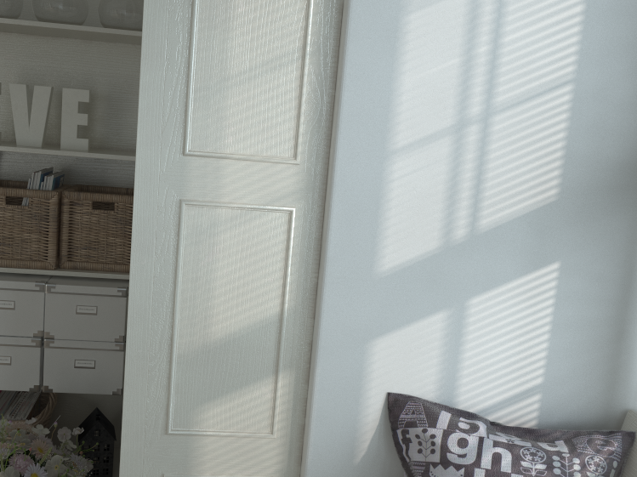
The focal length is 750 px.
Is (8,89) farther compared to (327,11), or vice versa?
(8,89)

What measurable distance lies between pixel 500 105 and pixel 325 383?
696 mm

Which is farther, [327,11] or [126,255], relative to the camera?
[126,255]

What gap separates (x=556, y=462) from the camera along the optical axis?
157cm

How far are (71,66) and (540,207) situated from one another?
1863 mm

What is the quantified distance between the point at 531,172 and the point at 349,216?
401mm

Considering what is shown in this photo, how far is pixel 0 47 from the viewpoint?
270cm

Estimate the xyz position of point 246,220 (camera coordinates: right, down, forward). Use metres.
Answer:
(-0.15, -0.04, 1.59)

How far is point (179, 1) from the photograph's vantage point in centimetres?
149

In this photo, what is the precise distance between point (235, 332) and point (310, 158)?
41 cm

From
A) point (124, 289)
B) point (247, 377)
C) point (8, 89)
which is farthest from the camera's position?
point (8, 89)

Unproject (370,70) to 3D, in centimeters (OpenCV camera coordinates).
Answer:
(10, -34, 154)

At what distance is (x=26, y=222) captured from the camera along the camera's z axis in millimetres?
2506

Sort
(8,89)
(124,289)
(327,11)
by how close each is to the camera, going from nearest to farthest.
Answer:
(327,11) < (124,289) < (8,89)

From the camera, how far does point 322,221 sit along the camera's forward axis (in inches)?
63.3

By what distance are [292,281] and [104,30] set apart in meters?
1.29

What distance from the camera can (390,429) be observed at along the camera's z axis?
1.64 m

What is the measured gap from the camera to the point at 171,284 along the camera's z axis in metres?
1.58

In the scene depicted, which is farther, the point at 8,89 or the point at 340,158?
the point at 8,89

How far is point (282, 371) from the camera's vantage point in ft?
5.40

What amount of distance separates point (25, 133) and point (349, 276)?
1.48 m

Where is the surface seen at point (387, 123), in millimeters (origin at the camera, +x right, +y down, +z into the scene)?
(141, -236, 1561)

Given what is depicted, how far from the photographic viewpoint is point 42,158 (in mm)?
2782
